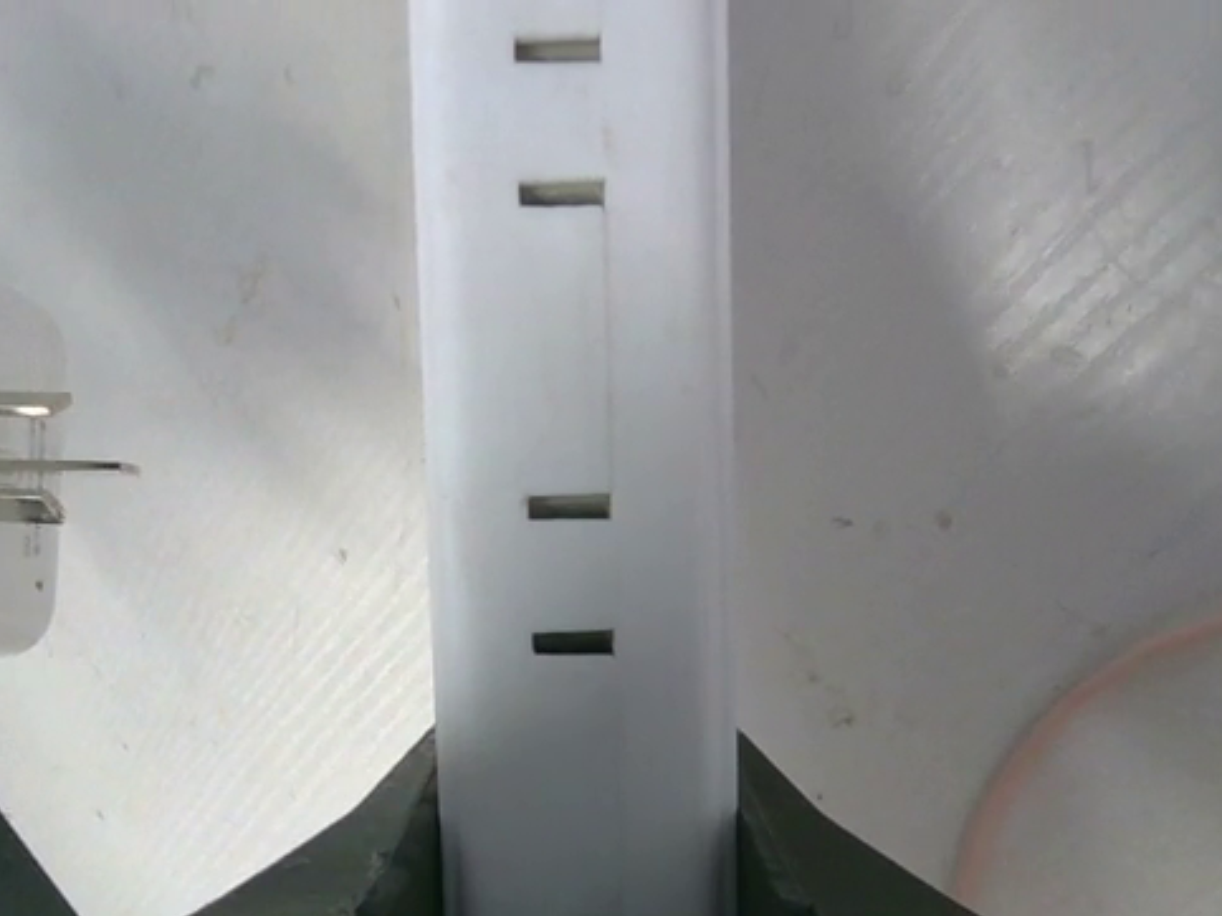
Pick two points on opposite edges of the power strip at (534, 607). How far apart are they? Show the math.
Actual span ≈ 2.2 cm
Endpoints: (432, 610), (721, 603)
Span in the image = √((721 − 432)² + (610 − 603)²) = 289 px
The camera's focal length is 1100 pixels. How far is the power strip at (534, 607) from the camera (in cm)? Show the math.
Distance from the camera = focal length × actual span / span in the image = 1100 × 2.2 / 289 = 8.4 cm
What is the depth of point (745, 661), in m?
0.198
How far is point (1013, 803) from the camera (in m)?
0.180
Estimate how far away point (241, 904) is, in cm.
8.6
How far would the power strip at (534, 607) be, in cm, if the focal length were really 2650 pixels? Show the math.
Distance from the camera = focal length × actual span / span in the image = 2650 × 2.2 / 289 = 20.2 cm
